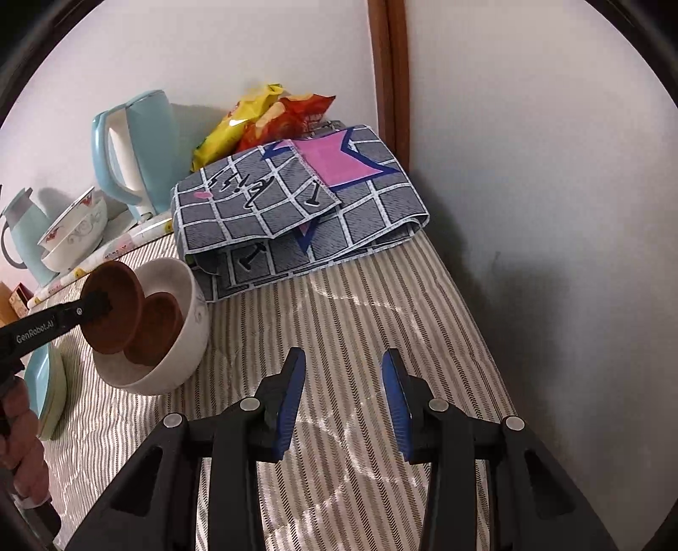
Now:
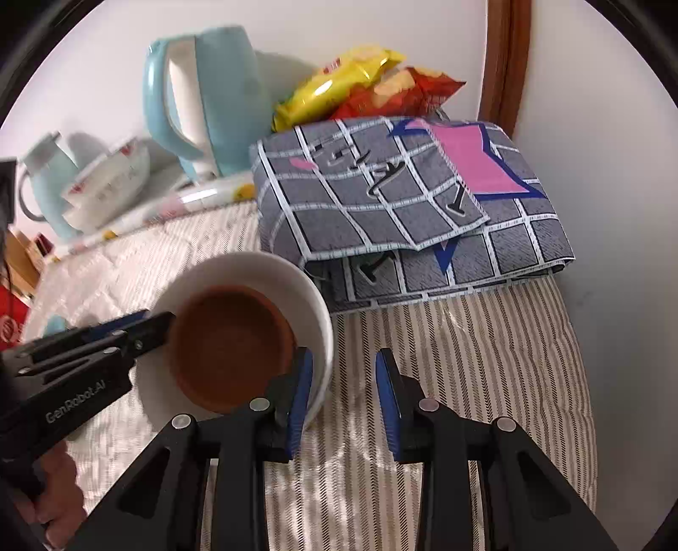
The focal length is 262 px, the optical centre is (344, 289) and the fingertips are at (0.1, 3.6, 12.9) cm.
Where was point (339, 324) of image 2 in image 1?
[227, 305]
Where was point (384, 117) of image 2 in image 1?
[260, 145]
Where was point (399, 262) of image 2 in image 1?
[269, 252]
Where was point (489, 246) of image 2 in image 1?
[343, 224]
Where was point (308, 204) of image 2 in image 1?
[196, 221]
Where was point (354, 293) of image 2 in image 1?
[235, 280]
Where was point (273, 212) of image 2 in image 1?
[176, 232]
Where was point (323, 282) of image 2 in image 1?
[216, 276]
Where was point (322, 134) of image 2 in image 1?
[216, 169]
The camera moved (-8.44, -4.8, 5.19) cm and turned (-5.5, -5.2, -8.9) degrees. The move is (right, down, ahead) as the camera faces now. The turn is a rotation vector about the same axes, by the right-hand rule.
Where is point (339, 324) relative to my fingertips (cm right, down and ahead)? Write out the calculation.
Match in image 1: (227, 305)
Lens distortion: too large to triangulate
Estimated depth ~ 18.5 cm
Right of the camera = (x - centre x) * depth / focal length = (339 - 344) * 18.5 / 262 = -0.4 cm
Down from the camera = (y - centre y) * depth / focal length = (324 - 289) * 18.5 / 262 = 2.5 cm
From the fingertips = (right, down, depth) - fingertips = (-0.4, 2.5, 18.5) - (0.1, 3.6, 12.9) = (-0.5, -1.1, 5.6) cm
Would the fingertips close on that exact spot? no
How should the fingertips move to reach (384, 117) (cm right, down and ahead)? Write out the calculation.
Match in image 1: (260, 145)
Lens distortion: too large to triangulate
Estimated depth ~ 20.7 cm
Right of the camera ~ 3.8 cm
Down from the camera ~ -16.3 cm
From the fingertips = (right, down, depth) - fingertips = (3.8, -16.3, 20.7) - (0.1, 3.6, 12.9) = (3.7, -19.9, 7.8) cm
Would the fingertips close on that exact spot? no
